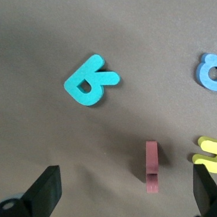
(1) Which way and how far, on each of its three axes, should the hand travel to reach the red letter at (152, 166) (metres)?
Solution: right 0.018 m / up 0.009 m / back 0.016 m
